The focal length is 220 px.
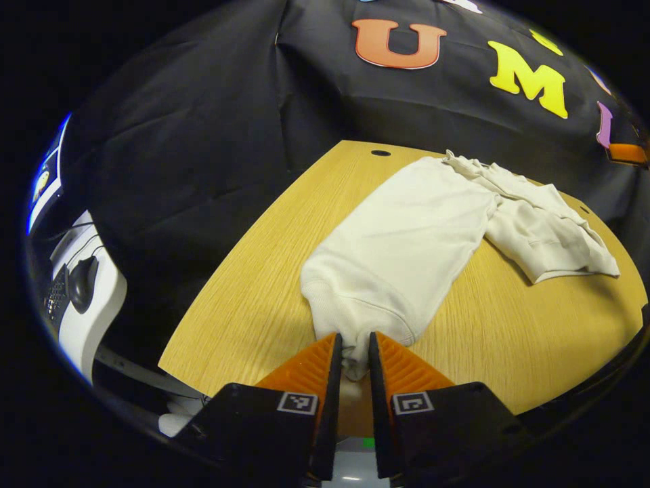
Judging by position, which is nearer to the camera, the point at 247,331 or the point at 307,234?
the point at 247,331

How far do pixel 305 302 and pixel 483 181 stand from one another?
390mm

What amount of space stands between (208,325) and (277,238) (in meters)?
0.12

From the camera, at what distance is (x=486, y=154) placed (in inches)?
19.68

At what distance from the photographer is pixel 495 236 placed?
20.7cm

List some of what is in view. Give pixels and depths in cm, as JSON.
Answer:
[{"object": "light wooden table", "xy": [254, 298], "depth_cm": 17.3}, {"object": "cream long-sleeved garment", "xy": [402, 251], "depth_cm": 19.5}]

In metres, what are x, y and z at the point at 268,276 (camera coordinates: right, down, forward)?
(-0.052, 0.033, 0.192)

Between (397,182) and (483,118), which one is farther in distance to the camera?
(483,118)

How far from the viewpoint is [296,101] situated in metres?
0.59

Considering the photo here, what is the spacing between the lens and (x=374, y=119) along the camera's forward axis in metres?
0.58

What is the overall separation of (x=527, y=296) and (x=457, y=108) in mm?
638

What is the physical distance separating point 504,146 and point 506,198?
1.344ft

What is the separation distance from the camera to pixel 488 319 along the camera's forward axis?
0.449 feet

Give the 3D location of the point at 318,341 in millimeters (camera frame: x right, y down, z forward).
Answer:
(-6, 68, 122)

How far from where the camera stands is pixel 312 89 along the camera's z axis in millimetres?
545

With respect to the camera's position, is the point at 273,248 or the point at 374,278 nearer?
the point at 374,278

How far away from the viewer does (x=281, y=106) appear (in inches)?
23.10

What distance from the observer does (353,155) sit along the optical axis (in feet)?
1.57
